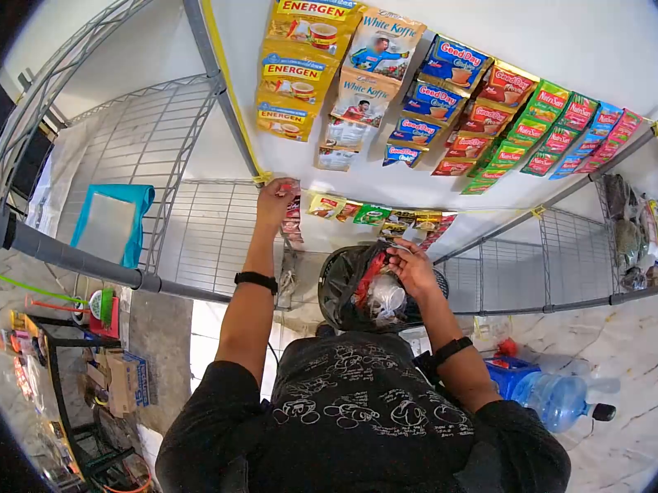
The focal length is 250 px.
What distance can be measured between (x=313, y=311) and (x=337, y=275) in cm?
51.0

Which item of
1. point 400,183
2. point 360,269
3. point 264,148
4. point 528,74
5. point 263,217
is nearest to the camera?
point 528,74

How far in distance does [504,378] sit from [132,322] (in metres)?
2.385

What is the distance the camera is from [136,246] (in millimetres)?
235

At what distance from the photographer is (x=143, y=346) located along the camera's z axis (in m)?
1.321

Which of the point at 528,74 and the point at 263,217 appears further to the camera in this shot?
the point at 263,217

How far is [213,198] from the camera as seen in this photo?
677 millimetres

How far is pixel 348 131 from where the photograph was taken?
0.434 meters

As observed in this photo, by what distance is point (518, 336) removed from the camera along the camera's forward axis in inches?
50.88

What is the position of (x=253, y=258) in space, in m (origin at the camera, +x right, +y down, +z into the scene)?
(-0.142, 0.023, 0.460)

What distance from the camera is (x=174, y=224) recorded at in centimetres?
65.6

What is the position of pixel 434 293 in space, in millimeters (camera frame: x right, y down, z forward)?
(213, 98, 476)

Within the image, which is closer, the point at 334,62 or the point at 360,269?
the point at 334,62

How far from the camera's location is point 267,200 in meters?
0.504

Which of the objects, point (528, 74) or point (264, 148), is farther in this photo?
point (264, 148)

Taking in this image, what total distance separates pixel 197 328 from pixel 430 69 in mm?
1635

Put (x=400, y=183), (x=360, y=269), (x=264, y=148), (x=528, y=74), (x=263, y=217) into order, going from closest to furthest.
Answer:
(x=528, y=74)
(x=263, y=217)
(x=264, y=148)
(x=400, y=183)
(x=360, y=269)

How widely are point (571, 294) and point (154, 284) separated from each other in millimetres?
1019

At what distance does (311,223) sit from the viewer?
3.611 ft

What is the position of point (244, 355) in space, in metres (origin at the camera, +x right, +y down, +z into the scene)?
(-0.129, 0.164, 0.340)

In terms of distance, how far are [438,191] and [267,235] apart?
507mm

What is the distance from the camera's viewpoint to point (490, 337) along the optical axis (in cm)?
135.8

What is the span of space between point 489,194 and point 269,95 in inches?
26.75
